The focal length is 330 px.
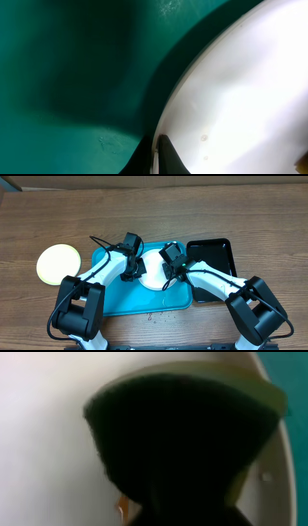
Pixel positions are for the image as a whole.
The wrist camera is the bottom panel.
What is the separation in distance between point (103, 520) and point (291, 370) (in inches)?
3.26

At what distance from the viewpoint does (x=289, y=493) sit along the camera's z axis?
0.329ft

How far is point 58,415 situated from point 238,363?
0.063 m

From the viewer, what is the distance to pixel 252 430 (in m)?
0.091

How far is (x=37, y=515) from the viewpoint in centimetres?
11.8

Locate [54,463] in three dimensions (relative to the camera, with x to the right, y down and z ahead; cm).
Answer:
(-3.3, 0.8, 11.6)

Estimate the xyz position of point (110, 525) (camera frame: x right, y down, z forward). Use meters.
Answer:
(-0.014, 0.029, 0.115)

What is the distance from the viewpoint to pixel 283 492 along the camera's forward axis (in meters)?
0.101

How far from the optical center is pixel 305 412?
109mm

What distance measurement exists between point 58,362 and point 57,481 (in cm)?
4.0

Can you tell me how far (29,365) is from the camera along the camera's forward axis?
114 mm

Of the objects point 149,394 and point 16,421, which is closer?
point 149,394

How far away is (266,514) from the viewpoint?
10.5cm

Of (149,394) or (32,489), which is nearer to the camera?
(149,394)

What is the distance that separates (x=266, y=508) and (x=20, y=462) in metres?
0.084

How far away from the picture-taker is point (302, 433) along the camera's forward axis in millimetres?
110

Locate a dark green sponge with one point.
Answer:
(179, 440)
